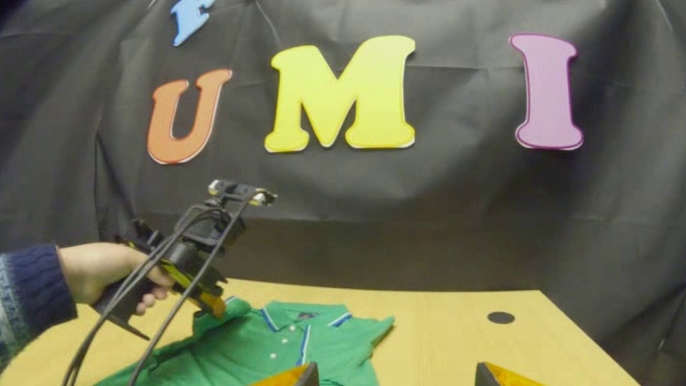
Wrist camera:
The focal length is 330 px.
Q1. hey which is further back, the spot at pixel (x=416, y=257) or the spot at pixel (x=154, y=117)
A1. spot at pixel (x=154, y=117)

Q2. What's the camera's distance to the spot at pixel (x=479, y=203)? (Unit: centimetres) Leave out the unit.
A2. 60.5

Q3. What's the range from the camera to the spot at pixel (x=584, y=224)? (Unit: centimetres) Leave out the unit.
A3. 52.7

